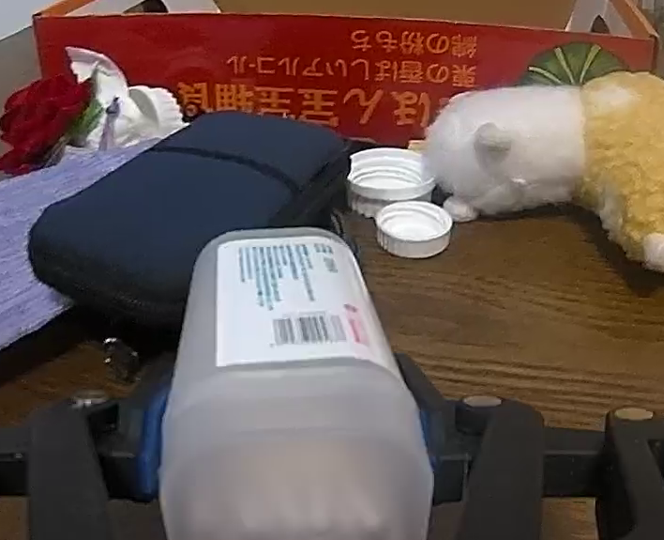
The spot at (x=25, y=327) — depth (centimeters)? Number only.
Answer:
20.4
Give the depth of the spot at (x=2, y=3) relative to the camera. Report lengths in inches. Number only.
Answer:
36.6
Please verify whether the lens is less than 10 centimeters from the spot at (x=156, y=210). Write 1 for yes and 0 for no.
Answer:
0
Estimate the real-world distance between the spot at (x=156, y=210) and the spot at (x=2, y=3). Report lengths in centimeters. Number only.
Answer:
93.2
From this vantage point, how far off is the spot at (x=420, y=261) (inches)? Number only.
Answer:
10.8
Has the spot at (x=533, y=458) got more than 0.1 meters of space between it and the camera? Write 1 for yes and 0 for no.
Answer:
0
